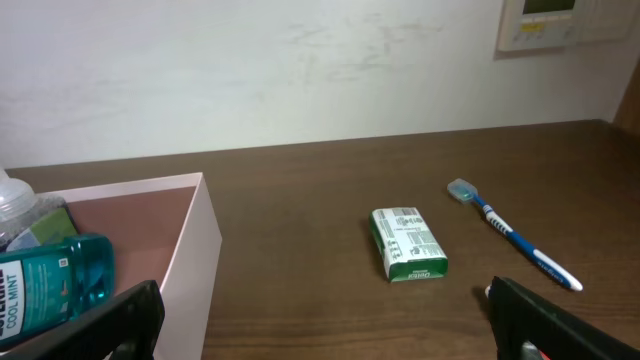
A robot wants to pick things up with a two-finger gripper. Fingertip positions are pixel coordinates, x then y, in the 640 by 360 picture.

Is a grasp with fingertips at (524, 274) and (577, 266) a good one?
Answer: No

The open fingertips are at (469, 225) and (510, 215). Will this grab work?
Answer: Yes

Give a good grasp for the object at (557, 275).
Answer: [[467, 223], [522, 227]]

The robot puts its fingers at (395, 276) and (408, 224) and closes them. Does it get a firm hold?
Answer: No

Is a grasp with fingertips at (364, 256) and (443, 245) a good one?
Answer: Yes

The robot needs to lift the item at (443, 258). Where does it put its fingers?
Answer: [[363, 251], [441, 244]]

